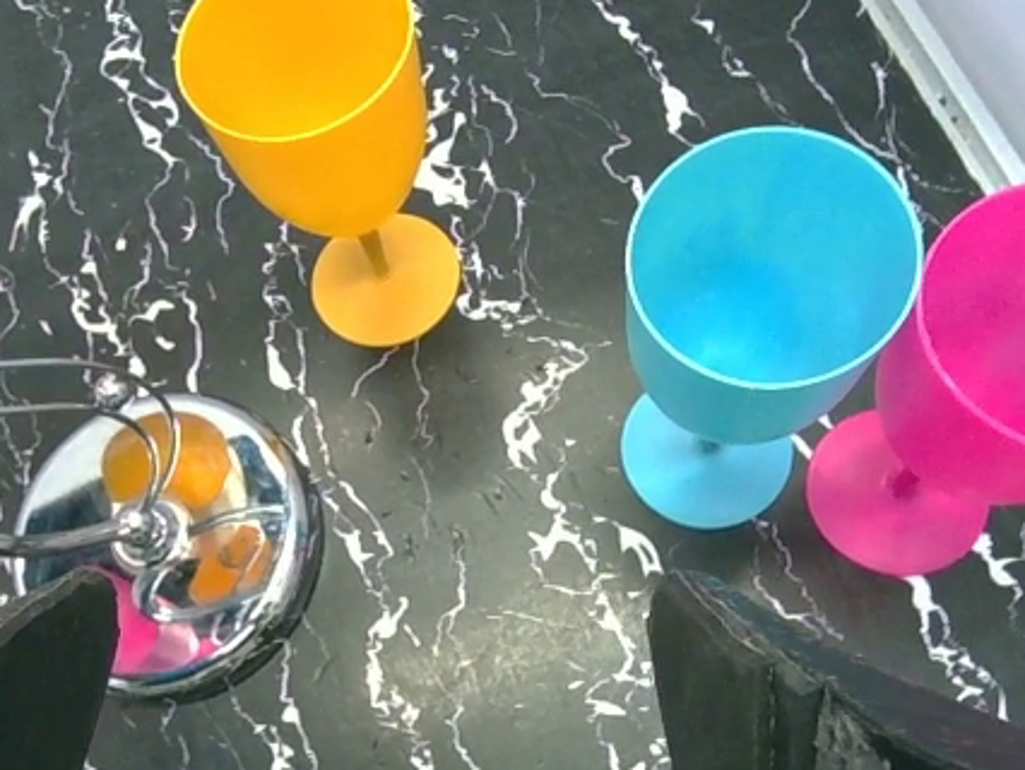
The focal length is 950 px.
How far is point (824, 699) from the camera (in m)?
0.09
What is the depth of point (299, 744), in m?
0.41
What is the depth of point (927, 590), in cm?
39.0
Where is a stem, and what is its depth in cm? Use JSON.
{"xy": [378, 256], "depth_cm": 45.0}
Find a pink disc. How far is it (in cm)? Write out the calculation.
Location: (893, 523)
Endpoints: (816, 447), (952, 562)
Span in pixels = sqrt((952 - 816)^2 + (562 - 447)^2) = 178 px
Real span: about 7.2 cm
Depth = focal length * real span / span in pixels = 950 * 7.2 / 178 = 38.4 cm
